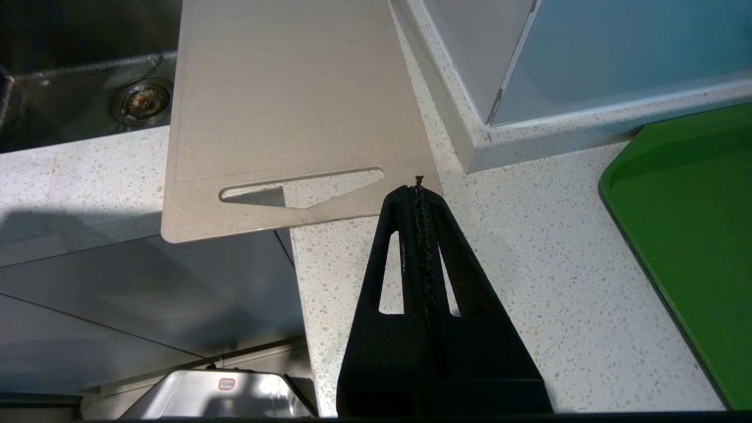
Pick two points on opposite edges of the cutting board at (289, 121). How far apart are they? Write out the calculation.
Actual size: about 24.0 cm
Endpoints: (171, 121), (422, 121)
Apparent size = 422 - 171 = 251 px
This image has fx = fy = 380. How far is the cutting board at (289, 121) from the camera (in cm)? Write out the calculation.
Distance = focal length * actual size / apparent size = 380 * 24.0 / 251 = 36.3 cm
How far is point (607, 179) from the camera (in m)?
0.308
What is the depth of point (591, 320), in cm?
26.5
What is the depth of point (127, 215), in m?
0.313
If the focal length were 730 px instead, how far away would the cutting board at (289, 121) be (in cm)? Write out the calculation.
Distance = focal length * actual size / apparent size = 730 * 24.0 / 251 = 69.8 cm
